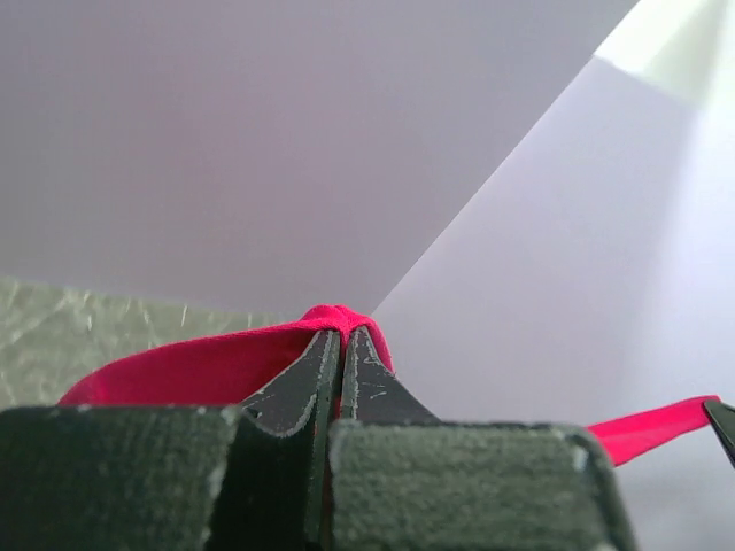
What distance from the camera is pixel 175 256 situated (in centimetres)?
82.6

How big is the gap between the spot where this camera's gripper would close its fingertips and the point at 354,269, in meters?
0.935

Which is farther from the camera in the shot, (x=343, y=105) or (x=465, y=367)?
(x=465, y=367)

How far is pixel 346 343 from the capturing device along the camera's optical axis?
125 millimetres

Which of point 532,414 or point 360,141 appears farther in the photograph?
point 532,414

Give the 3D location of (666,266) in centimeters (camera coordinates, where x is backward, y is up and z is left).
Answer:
(-78.5, 2.0, -53.0)

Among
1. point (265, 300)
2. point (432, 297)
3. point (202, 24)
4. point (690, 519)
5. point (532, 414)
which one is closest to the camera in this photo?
point (202, 24)

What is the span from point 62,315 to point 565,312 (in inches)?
35.55

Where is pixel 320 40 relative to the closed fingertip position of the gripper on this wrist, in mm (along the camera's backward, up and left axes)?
(-525, 377, 62)

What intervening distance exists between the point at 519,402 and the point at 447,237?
0.427 m

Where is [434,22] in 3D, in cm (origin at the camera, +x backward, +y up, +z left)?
(-73.4, 42.2, -11.3)

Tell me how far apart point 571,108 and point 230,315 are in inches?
33.88

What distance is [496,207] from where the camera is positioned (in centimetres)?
104.0

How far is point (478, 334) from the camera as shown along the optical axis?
1.012 meters

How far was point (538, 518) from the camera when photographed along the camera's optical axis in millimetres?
29

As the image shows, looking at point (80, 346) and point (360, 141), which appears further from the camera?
point (360, 141)

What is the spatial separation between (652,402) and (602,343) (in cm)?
12.6

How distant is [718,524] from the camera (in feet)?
2.197

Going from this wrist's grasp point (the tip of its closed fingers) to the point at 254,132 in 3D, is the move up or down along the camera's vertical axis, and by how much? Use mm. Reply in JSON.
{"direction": "up", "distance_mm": 255}

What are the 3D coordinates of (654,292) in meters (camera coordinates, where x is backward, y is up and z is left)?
(-0.791, -0.024, -0.512)

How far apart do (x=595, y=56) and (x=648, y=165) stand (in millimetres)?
283

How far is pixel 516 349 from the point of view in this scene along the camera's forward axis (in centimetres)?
94.4

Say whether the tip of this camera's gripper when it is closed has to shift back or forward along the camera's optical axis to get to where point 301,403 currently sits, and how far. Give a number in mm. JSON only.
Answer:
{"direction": "back", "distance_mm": 68}

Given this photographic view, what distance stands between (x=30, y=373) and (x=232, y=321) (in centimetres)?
39.0

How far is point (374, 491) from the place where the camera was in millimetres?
30

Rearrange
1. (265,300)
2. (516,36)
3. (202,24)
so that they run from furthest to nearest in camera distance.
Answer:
(265,300), (516,36), (202,24)

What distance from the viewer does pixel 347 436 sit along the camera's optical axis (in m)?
0.033
